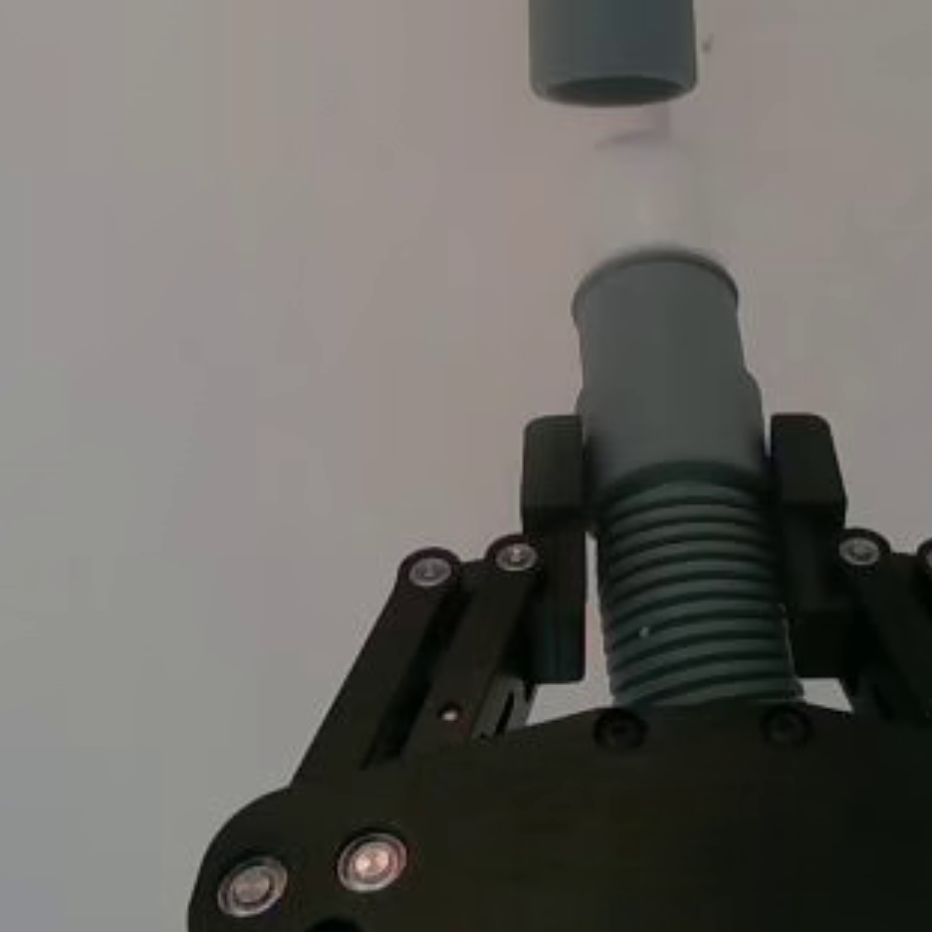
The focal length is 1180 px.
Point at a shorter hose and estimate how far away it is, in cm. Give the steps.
Pixel: (688, 572)
Edges: (590, 494), (765, 471)
Span in pixels = sqrt((765 - 590)^2 + (494 - 471)^2) = 177 px
Actual span: about 2.4 cm
Depth = focal length * actual span / span in pixels = 1180 * 2.4 / 177 = 16.0 cm
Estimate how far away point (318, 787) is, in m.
0.120
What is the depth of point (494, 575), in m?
0.151
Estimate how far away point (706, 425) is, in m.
0.165
